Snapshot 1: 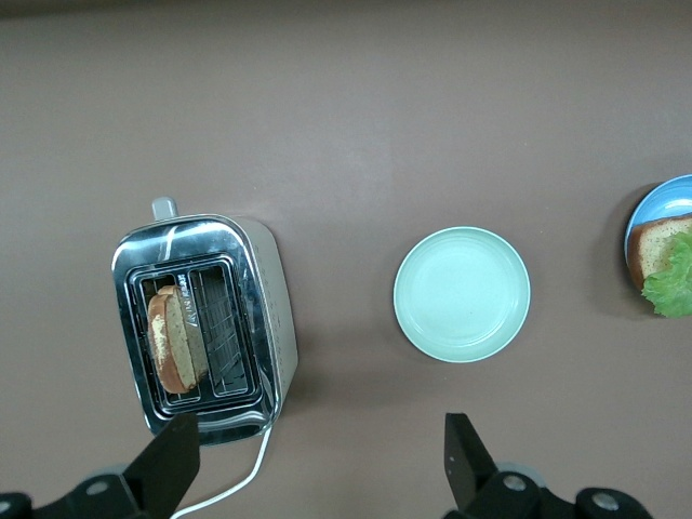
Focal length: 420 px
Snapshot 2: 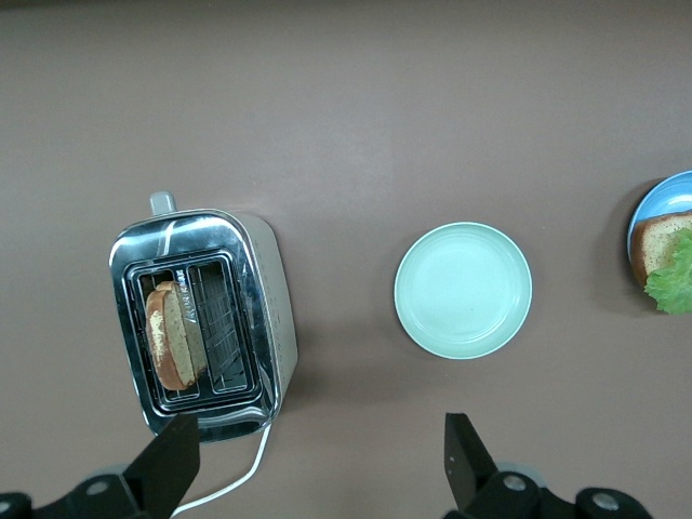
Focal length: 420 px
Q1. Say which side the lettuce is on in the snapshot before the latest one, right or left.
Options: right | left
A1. right

